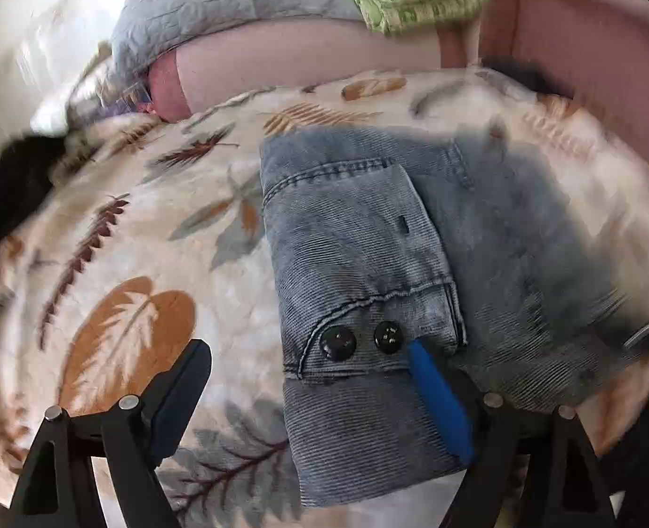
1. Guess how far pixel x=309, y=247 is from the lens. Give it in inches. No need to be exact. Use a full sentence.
Relative to the camera, pixel x=309, y=247 sits at a depth of 6 in.
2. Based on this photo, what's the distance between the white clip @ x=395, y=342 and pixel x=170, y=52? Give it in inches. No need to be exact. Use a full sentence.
I'd need a view that shows the white clip, and this one doesn't.
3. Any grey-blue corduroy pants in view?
Yes
